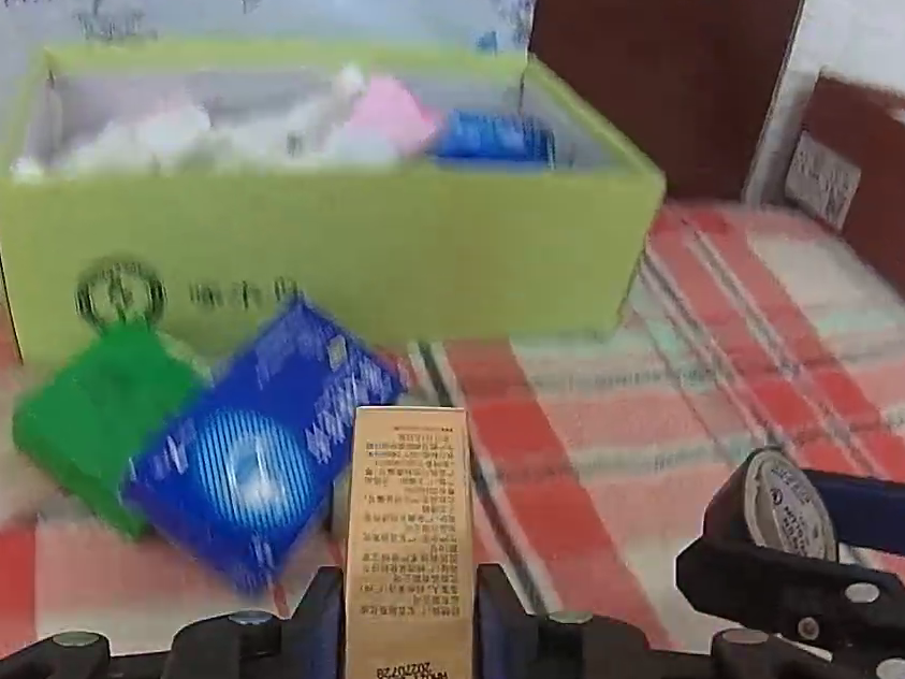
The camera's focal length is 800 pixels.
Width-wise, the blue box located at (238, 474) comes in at 53 millimeters.
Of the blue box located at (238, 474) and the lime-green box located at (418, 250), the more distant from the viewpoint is the lime-green box.
